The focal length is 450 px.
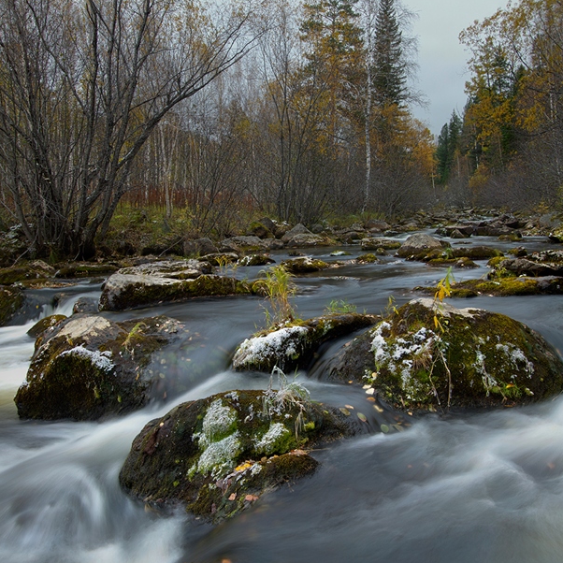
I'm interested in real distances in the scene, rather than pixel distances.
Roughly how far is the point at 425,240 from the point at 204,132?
28.5ft

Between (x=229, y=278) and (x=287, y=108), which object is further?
(x=287, y=108)

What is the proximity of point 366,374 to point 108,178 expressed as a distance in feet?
31.7

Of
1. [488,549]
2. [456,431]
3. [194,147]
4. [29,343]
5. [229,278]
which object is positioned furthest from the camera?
[194,147]

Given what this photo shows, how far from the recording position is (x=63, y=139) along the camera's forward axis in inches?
484

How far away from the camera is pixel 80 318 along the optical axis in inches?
180

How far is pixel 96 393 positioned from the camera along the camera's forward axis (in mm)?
3973

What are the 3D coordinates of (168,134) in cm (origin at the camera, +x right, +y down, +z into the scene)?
(-582, -761, 2317)

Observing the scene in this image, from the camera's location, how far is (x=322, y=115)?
21466 millimetres

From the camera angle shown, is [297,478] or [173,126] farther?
[173,126]

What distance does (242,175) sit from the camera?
16.2 metres

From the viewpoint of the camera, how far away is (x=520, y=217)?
2585 cm

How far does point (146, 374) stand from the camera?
4121 millimetres

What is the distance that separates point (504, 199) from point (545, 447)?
107ft

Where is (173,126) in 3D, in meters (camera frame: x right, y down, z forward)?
(-5.14, -7.36, 21.34)

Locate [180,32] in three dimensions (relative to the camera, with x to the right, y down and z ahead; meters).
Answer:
(-3.15, -7.81, 14.04)

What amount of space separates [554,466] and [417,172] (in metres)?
31.9

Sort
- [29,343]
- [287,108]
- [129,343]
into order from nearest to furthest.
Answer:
[129,343]
[29,343]
[287,108]

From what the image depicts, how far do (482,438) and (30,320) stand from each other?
6.90 meters

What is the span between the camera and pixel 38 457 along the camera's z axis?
3.54 m

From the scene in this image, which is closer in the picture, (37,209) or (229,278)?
(229,278)

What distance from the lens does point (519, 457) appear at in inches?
115

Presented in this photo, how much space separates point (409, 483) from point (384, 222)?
23.4 meters
